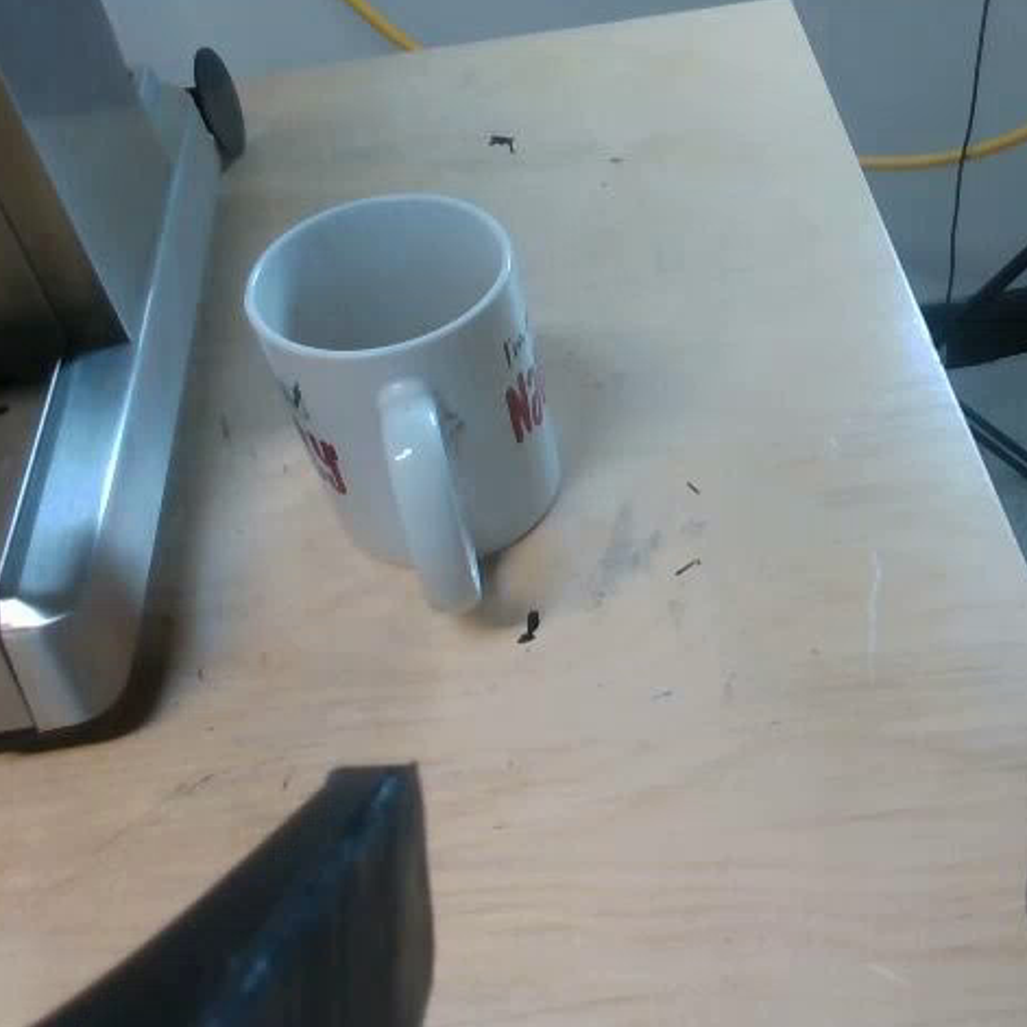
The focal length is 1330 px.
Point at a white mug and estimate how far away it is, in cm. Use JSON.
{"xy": [387, 304], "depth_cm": 45.6}
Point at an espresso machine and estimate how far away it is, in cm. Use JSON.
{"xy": [105, 153], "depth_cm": 47.4}
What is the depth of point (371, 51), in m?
1.168
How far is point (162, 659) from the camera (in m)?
0.434
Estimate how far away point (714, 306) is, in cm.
53.8
